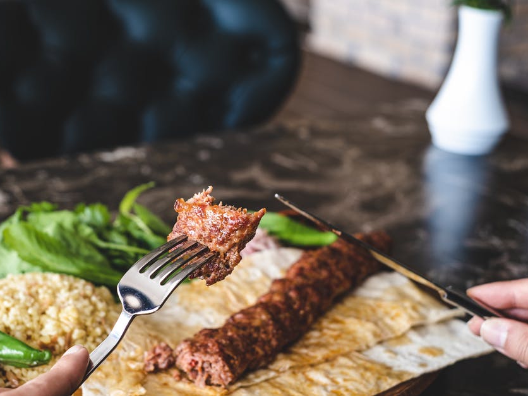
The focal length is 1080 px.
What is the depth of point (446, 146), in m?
1.031
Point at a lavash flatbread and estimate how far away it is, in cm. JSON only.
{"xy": [315, 354], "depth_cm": 66.8}
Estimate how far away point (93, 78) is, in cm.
116.0
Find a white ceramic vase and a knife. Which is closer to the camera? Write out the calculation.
White ceramic vase: at (472, 89), depth: about 97.3 cm
Knife: at (402, 270), depth: about 68.5 cm
Compare the depths: 68.5 < 97.3
Answer: knife
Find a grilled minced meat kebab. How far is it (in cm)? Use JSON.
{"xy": [275, 314], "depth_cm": 66.9}
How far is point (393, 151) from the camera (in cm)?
104.9
